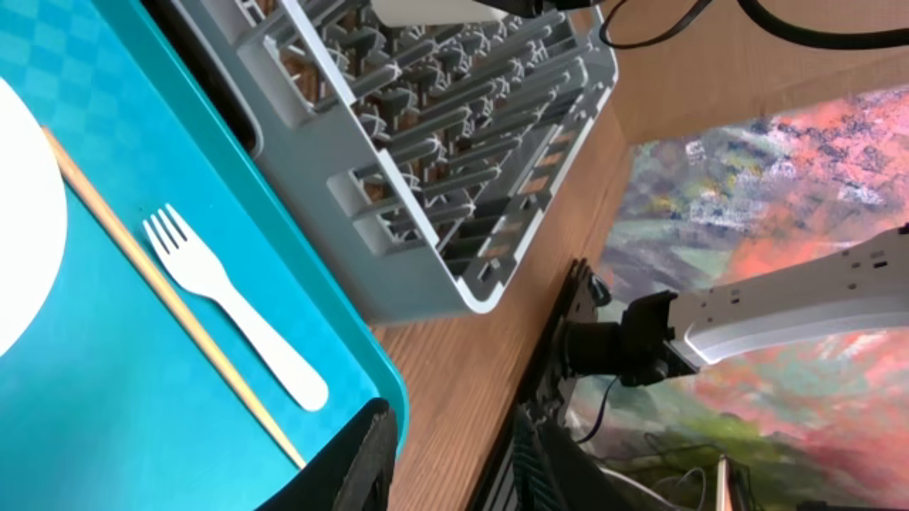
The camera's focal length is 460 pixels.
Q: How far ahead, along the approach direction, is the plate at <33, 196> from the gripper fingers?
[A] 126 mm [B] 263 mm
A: [A] 126 mm
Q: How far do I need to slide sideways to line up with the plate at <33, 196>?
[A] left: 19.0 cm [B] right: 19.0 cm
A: [A] left: 19.0 cm
